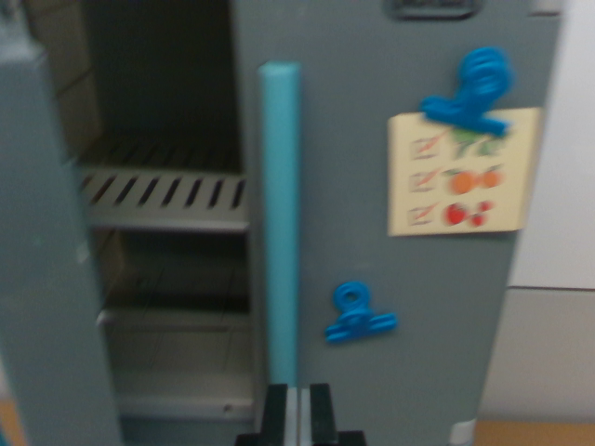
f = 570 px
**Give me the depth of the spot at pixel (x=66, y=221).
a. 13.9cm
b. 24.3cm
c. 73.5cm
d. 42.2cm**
b

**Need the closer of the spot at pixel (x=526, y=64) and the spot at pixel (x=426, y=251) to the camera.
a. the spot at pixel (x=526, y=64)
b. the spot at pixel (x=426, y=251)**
a

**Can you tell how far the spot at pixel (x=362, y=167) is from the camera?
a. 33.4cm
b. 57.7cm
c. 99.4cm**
a

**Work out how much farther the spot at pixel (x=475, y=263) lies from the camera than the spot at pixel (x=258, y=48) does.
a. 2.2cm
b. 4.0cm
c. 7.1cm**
c

